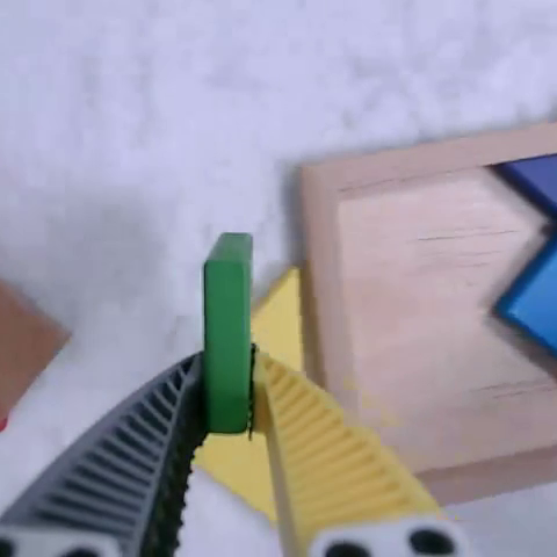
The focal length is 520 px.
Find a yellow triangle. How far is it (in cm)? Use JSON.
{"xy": [280, 331], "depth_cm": 16.4}
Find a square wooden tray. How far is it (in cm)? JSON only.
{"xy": [326, 315], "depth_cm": 16.4}
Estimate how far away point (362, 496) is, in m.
0.084
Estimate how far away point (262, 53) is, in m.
0.159
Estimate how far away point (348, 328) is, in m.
0.166
